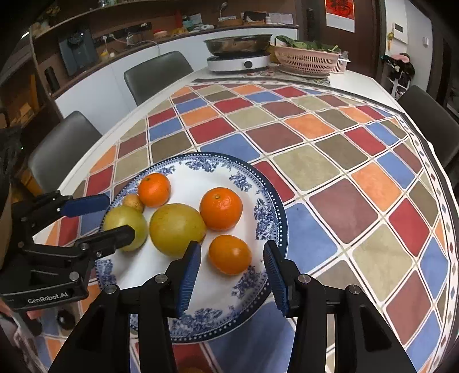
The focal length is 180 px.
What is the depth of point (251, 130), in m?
0.27
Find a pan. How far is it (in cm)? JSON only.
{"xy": [239, 54], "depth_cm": 46.2}
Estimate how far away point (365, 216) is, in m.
0.16
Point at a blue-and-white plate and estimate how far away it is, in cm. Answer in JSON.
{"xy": [269, 207], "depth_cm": 16.6}
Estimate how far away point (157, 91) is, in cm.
64.4
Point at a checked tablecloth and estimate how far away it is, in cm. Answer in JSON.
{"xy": [330, 161], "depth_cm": 21.0}
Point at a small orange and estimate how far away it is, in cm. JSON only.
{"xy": [229, 254], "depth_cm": 12.9}
